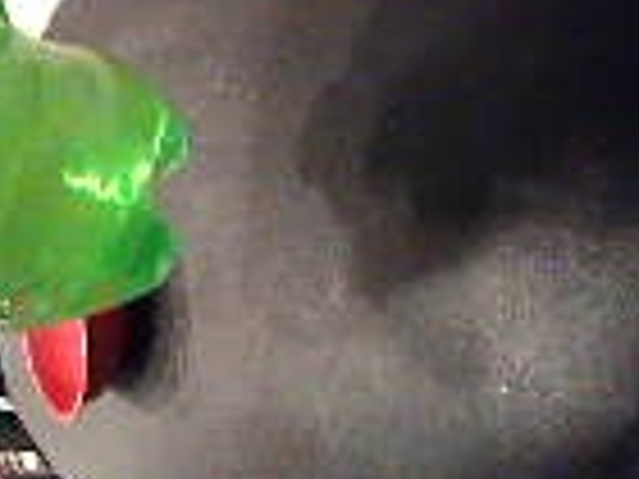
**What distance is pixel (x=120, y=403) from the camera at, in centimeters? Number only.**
26.2

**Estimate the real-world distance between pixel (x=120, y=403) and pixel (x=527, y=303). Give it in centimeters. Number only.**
29.5

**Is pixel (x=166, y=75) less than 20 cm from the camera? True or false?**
False

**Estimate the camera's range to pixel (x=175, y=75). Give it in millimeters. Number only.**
251

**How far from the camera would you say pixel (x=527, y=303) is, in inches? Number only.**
5.2

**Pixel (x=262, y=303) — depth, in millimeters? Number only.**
195

